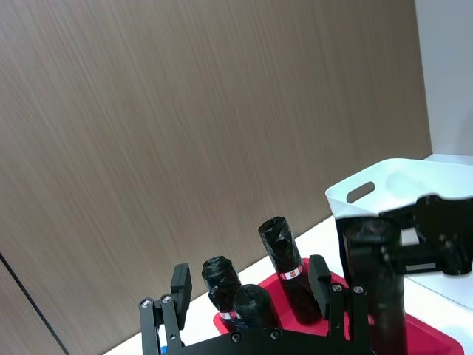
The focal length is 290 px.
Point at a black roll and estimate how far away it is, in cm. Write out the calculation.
Location: (275, 231)
Endpoints: (269, 220), (313, 321)
Apparent span = sqrt((313 - 269)^2 + (321 - 220)^2) = 110 px
Actual span ≈ 16.1 cm
Depth = focal length * actual span / apparent span = 290 * 16.1 / 110 = 42.4 cm
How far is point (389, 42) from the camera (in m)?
0.72
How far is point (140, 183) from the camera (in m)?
0.50
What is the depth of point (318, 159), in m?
0.67
